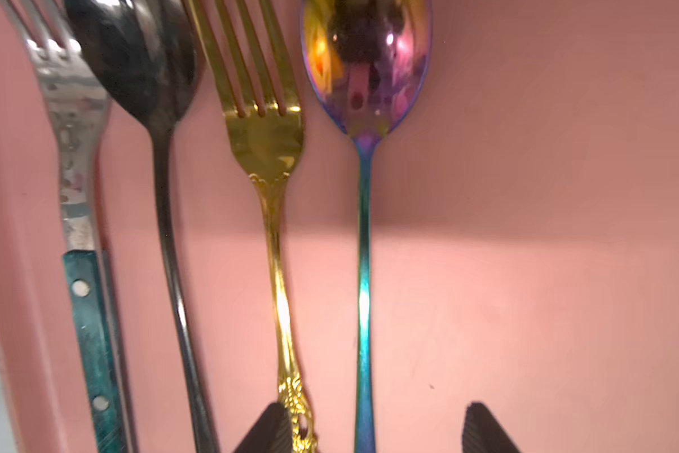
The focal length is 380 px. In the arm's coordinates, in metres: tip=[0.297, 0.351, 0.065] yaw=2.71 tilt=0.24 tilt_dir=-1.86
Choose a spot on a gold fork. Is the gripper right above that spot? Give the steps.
Gold fork: at (268, 153)
Spot straight below the gripper: (382, 316)
Offset right in the picture ≈ -0.040 m
Offset up in the picture ≈ 0.058 m
Picture right, in the arm's axes = (cos(yaw), sin(yaw)) = (cos(2.71), sin(2.71)) = (-0.908, 0.418)
Picture up, in the arm's axes = (-sin(yaw), cos(yaw)) = (-0.418, -0.908)
Move = offset right * picture right + offset up * picture up = -0.040 * (-0.908, 0.418) + 0.058 * (-0.418, -0.908) = (0.012, -0.069) m
Goal = tip + move = (0.297, 0.351) + (0.012, -0.069) = (0.309, 0.282) m
Length of the move = sqrt(0.012^2 + (-0.069)^2) = 0.070 m
Lined up (within 0.02 m)? 0.070 >= 0.02, so no
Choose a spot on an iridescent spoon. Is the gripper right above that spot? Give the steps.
Iridescent spoon: at (364, 283)
Spot straight below the gripper: (382, 316)
Offset right in the picture ≈ -0.007 m
Offset up in the picture ≈ 0.012 m
Picture right, in the arm's axes = (cos(yaw), sin(yaw)) = (cos(2.71), sin(2.71)) = (-0.908, 0.418)
Picture up, in the arm's axes = (-sin(yaw), cos(yaw)) = (-0.418, -0.908)
Move = offset right * picture right + offset up * picture up = -0.007 * (-0.908, 0.418) + 0.012 * (-0.418, -0.908) = (0.001, -0.014) m
Goal = tip + move = (0.297, 0.351) + (0.001, -0.014) = (0.298, 0.337) m
Length of the move = sqrt(0.001^2 + (-0.014)^2) = 0.014 m
Lined up (within 0.02 m)? 0.014 < 0.02, so yes
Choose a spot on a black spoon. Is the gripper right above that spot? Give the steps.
Black spoon: at (132, 23)
Spot straight below the gripper: (382, 316)
Offset right in the picture ≈ -0.074 m
Offset up in the picture ≈ 0.095 m
Picture right, in the arm's axes = (cos(yaw), sin(yaw)) = (cos(2.71), sin(2.71)) = (-0.908, 0.418)
Picture up, in the arm's axes = (-sin(yaw), cos(yaw)) = (-0.418, -0.908)
Move = offset right * picture right + offset up * picture up = -0.074 * (-0.908, 0.418) + 0.095 * (-0.418, -0.908) = (0.027, -0.117) m
Goal = tip + move = (0.297, 0.351) + (0.027, -0.117) = (0.324, 0.234) m
Length of the move = sqrt(0.027^2 + (-0.117)^2) = 0.120 m
Lined up (within 0.02 m)? 0.120 >= 0.02, so no
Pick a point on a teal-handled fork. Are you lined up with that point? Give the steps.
Teal-handled fork: at (78, 164)
Spot straight below the gripper: (382, 316)
Offset right in the picture ≈ -0.108 m
Offset up in the picture ≈ 0.054 m
Picture right, in the arm's axes = (cos(yaw), sin(yaw)) = (cos(2.71), sin(2.71)) = (-0.908, 0.418)
Picture up, in the arm's axes = (-sin(yaw), cos(yaw)) = (-0.418, -0.908)
Move = offset right * picture right + offset up * picture up = -0.108 * (-0.908, 0.418) + 0.054 * (-0.418, -0.908) = (0.075, -0.094) m
Goal = tip + move = (0.297, 0.351) + (0.075, -0.094) = (0.372, 0.257) m
Length of the move = sqrt(0.075^2 + (-0.094)^2) = 0.120 m
Lined up (within 0.02 m)? 0.120 >= 0.02, so no
